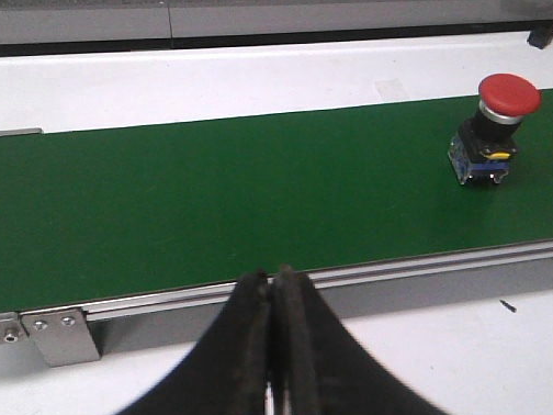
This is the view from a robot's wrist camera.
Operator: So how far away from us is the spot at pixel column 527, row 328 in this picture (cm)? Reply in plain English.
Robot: The camera is separated from the spot at pixel column 527, row 328 by 39.5 centimeters.
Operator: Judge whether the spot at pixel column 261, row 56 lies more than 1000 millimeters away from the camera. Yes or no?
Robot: No.
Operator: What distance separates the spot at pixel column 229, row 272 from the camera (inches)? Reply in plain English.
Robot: In camera coordinates, the spot at pixel column 229, row 272 has a depth of 13.0 inches.
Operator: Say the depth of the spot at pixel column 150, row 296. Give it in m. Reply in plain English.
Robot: The spot at pixel column 150, row 296 is at a depth of 0.320 meters.
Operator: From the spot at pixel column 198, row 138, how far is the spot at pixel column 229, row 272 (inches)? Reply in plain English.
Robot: Measured in 3D, the distance from the spot at pixel column 198, row 138 to the spot at pixel column 229, row 272 is 4.8 inches.
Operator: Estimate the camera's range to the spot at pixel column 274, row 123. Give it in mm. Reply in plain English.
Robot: The camera is separated from the spot at pixel column 274, row 123 by 419 millimeters.
